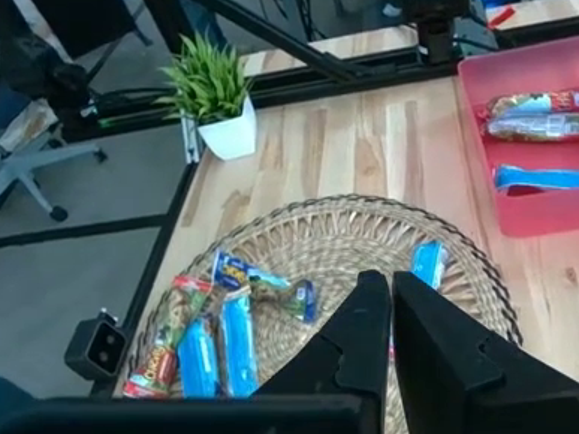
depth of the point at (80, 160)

2.47 meters

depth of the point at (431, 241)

0.49 meters

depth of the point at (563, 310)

0.40 meters

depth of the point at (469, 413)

0.06 meters

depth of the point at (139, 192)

2.15 meters

